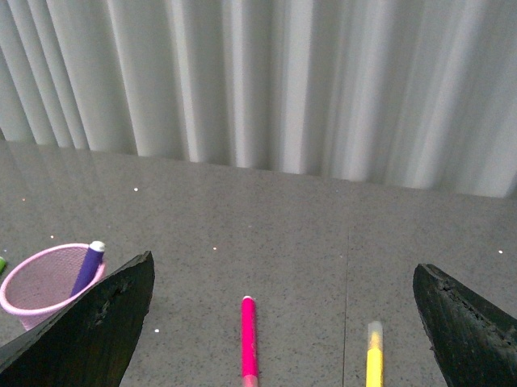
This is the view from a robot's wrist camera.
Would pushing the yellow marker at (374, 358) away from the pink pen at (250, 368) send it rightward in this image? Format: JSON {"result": "yes"}
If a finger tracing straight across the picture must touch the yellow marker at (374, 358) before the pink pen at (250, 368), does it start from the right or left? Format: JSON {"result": "right"}
